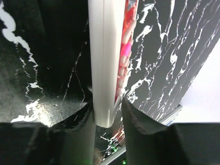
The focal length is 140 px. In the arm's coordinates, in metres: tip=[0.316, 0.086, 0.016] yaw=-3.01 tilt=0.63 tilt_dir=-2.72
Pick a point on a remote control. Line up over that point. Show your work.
Remote control: pixel (103, 62)
Spot straight below the gripper: (103, 94)
Offset right in the image ≈ -0.018 m
Offset up in the image ≈ 0.065 m
Image right, in the arm's axes = (cos(yaw), sin(yaw)) = (cos(-3.01), sin(-3.01)) = (-0.991, -0.131)
Image up, in the arm's axes = (-sin(yaw), cos(yaw)) = (0.131, -0.991)
Move = offset right × image right + offset up × image up = -0.018 × (-0.991, -0.131) + 0.065 × (0.131, -0.991) = (0.026, -0.062) m
Goal = tip + move = (0.316, 0.086) + (0.026, -0.062) = (0.342, 0.024) m
Length of the move = √(0.026² + (-0.062)²) = 0.067 m
Lined up before the move (within 0.02 m)? 0.067 ≥ 0.02, so no
